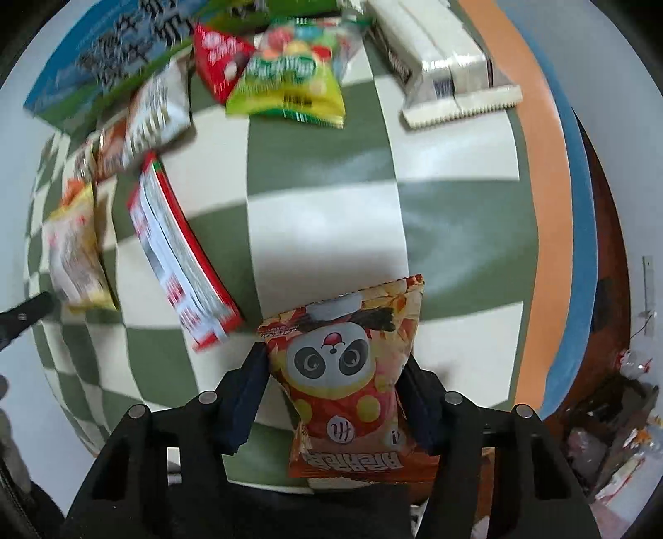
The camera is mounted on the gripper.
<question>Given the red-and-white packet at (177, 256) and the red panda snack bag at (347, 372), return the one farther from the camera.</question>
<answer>That would be the red-and-white packet.</answer>
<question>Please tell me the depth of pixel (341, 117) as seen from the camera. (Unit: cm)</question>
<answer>Its depth is about 10.9cm.</answer>
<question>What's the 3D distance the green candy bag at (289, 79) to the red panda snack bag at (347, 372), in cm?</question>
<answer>Straight line: 13.4cm.</answer>
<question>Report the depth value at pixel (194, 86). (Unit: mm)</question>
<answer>Depth: 123mm.</answer>
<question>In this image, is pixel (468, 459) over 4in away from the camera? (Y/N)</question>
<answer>N</answer>
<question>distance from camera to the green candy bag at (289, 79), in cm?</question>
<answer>9.7cm or so.</answer>
